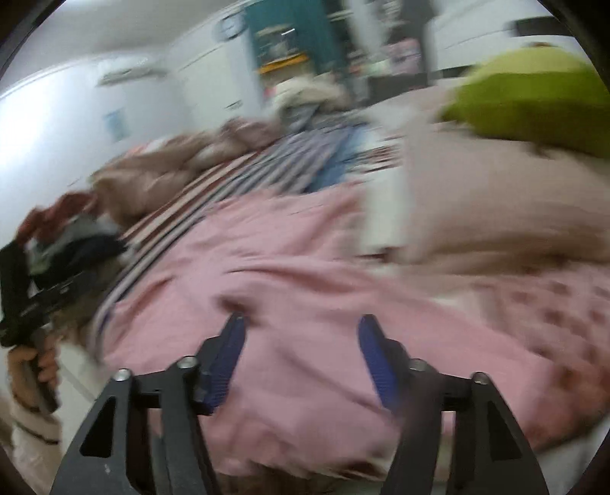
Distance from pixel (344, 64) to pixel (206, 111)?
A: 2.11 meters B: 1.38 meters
A
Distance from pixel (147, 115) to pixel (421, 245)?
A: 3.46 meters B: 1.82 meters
A
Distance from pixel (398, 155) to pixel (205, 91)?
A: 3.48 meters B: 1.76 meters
A
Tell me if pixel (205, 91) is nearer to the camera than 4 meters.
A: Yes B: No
A
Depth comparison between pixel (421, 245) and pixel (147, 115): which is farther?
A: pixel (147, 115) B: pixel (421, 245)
A
